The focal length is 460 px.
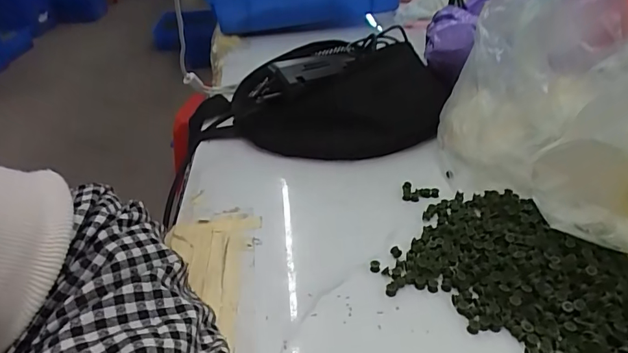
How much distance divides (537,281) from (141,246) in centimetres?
25.8

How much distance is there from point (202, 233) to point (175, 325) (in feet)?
0.536

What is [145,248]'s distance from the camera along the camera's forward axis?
26.4 centimetres

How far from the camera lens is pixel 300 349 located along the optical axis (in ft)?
0.959

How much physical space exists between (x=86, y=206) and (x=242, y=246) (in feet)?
0.431

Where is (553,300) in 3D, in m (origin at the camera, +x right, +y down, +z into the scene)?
(0.157, 0.081, 0.301)

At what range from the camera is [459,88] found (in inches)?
16.63

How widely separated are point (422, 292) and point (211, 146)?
0.288 metres

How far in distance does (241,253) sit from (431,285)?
0.148m

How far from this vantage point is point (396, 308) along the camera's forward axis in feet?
1.045

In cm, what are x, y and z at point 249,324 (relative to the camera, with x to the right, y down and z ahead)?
(-4.4, 10.0, 31.2)

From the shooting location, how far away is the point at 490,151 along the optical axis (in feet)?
1.351

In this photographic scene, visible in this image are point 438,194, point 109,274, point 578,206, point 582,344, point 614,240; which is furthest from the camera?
point 438,194

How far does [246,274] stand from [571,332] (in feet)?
0.728

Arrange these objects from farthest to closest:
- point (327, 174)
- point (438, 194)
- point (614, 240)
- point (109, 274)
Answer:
1. point (327, 174)
2. point (438, 194)
3. point (614, 240)
4. point (109, 274)

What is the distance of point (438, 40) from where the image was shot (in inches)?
22.95

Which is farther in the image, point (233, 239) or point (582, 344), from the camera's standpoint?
point (233, 239)

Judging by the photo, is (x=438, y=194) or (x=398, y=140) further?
(x=398, y=140)

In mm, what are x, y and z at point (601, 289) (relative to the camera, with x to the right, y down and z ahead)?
(189, 74, 302)

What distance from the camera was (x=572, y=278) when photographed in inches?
12.47

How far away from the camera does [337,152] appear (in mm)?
468

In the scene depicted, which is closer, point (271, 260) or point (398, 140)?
point (271, 260)

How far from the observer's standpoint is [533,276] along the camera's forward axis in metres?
0.318
